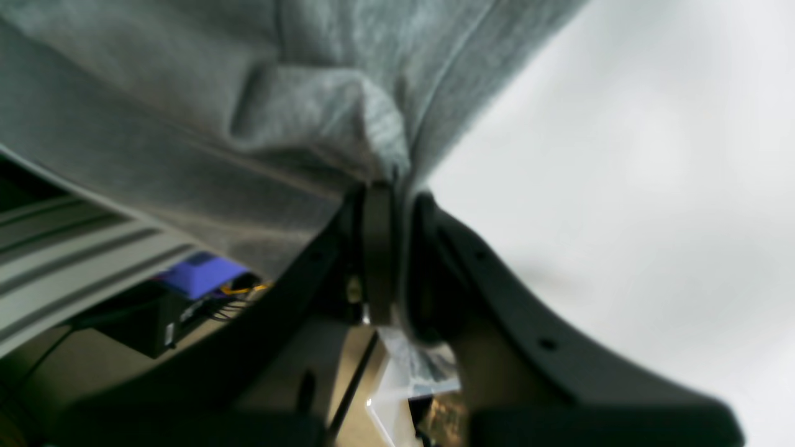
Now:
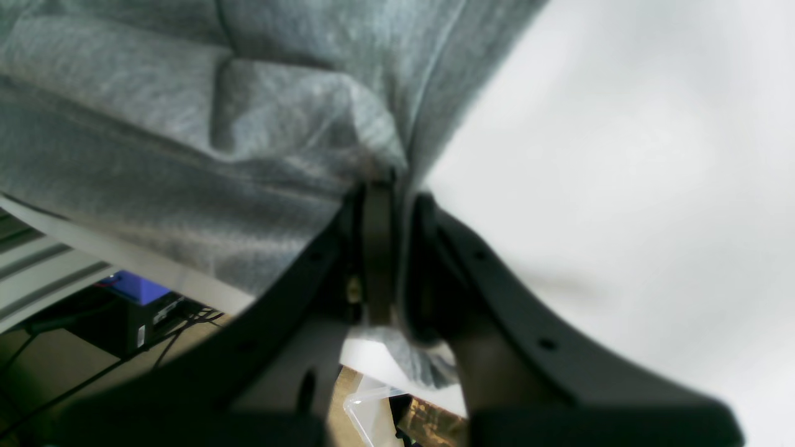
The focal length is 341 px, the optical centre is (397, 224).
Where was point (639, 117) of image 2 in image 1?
out of view
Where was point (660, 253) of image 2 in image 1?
out of view
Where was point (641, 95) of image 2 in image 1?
out of view
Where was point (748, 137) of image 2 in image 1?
out of view
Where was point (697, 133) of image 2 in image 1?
out of view
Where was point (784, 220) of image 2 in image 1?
out of view
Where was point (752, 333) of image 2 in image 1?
out of view
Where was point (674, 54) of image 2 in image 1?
out of view
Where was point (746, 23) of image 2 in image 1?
out of view
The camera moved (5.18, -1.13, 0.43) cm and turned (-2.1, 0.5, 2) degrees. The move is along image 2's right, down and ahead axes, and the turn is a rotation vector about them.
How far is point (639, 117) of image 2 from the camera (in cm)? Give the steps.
Match in image 1: out of view, so can't triangulate
Depth by eye ≈ 9.4 cm
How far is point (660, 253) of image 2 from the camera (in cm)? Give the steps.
Match in image 1: out of view, so can't triangulate
Depth by eye ≈ 10.7 cm
